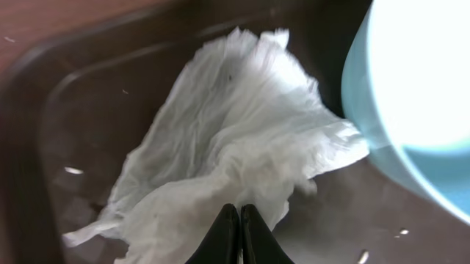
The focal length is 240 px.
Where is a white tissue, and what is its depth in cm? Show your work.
Pixel: (245, 136)
Edge pixels: (111, 236), (312, 78)
Size in pixels = sqrt((312 - 111)^2 + (236 - 78)^2) = 256 px
Real size: about 12.5 cm
Distance = focal length * real size / size in pixels = 240 * 12.5 / 256 = 11.7 cm
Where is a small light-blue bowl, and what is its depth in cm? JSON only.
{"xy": [405, 81], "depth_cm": 12.0}
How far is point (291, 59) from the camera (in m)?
0.12
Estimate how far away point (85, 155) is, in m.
0.12
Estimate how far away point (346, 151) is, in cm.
10.8
